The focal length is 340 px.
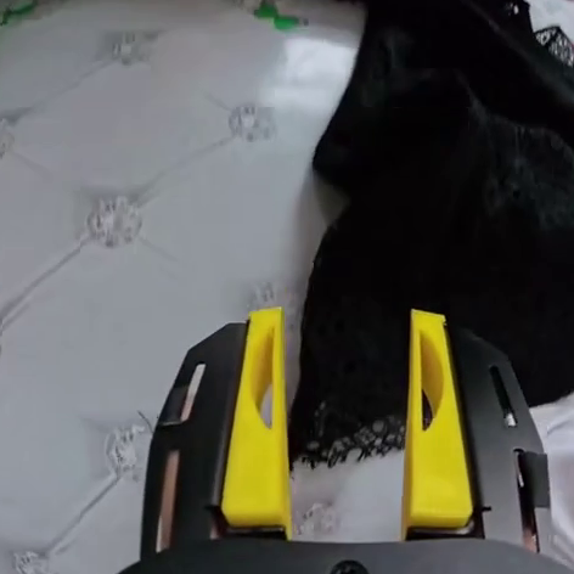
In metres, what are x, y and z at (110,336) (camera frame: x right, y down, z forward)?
(-0.110, 0.028, 0.200)

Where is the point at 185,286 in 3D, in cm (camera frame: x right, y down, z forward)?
(-6.5, -0.1, 21.7)

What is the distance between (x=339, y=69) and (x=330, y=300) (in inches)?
8.58

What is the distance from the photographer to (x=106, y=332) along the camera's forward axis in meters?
0.199

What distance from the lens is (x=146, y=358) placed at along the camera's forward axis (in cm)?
20.3

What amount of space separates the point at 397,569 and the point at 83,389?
0.206m

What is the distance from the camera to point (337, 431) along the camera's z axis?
8.16 inches

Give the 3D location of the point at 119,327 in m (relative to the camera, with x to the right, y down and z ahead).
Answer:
(-0.104, 0.023, 0.202)

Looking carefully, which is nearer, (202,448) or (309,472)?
(202,448)

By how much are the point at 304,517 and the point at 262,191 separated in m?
0.227

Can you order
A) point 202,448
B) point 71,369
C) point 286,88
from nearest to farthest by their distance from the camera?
point 202,448
point 71,369
point 286,88

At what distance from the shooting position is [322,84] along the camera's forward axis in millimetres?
272

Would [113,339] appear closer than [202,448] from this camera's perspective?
No

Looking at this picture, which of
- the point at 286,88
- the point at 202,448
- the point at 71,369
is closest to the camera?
the point at 202,448

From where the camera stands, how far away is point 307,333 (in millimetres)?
218

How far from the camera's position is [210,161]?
23.6 cm

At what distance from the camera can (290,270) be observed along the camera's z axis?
0.236 meters

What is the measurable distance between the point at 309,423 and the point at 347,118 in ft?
0.723

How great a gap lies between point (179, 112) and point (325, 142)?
0.112 m

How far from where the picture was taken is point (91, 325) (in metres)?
0.198

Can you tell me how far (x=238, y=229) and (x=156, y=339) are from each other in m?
0.089

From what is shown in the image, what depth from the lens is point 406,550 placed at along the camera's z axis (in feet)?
0.145
